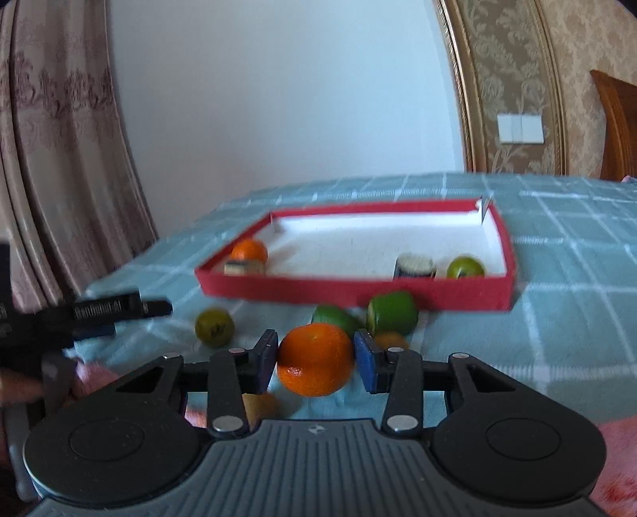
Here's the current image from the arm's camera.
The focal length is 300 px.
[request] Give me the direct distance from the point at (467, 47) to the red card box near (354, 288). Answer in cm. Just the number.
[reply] 85.6
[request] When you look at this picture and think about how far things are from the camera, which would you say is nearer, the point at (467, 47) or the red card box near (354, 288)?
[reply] red card box near (354, 288)
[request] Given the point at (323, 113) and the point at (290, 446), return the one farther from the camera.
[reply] point at (323, 113)
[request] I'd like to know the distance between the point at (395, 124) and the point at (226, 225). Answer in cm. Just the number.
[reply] 62.9
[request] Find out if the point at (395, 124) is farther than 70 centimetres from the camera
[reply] Yep.
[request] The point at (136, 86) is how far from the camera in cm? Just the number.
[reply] 87.6
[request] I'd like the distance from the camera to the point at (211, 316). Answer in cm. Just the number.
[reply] 23.5
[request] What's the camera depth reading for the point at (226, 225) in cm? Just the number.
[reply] 57.5
